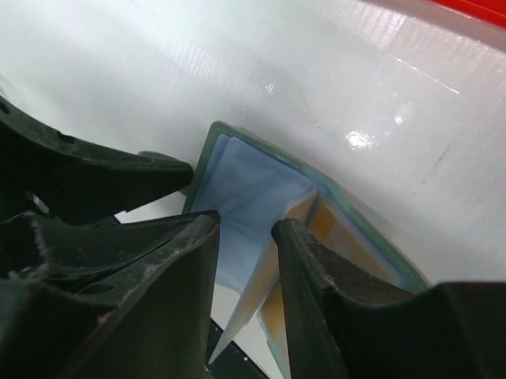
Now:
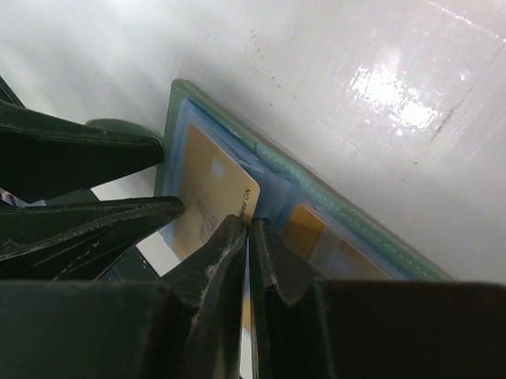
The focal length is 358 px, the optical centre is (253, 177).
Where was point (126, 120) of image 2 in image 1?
[165, 151]
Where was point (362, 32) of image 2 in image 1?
[386, 94]
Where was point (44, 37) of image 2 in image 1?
[78, 77]
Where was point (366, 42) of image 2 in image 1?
[389, 100]
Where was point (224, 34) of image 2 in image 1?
[274, 88]
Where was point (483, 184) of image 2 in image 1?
[470, 195]
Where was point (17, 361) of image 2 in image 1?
on the gripper
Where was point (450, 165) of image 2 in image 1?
[447, 183]
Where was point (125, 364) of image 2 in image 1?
on the gripper
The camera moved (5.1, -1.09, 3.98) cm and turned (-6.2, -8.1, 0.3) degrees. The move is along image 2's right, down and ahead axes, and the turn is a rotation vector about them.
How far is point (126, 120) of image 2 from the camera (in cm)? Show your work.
Match in image 1: (165, 151)
Lens distortion: small
Corrected for the turn = (165, 151) rotated by (6.2, 8.1, -0.3) degrees = (216, 113)
Parallax in x = 216 - 126 = 90 px
Pixels from centre = 216 - 253 = -37 px
Depth = (focal length × move right - pixels from centre × move ahead) / parallax = (358 × 5.1 - (-37) × 3.98) / 90 = (1825.8 - (-147.26)) / 90 = 1973.06 / 90 = 21.9 cm
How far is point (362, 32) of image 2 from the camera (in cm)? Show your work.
Match in image 1: (386, 94)
Lens distortion: small
Corrected for the turn = (386, 94) rotated by (6.2, 8.1, -0.3) degrees = (452, 44)
Parallax in x = 452 - 362 = 90 px
Pixels from centre = 452 - 253 = 199 px
Depth = (focal length × move right - pixels from centre × move ahead) / parallax = (358 × 5.1 - 199 × 3.98) / 90 = (1825.8 - 792.02) / 90 = 1033.78 / 90 = 11.5 cm
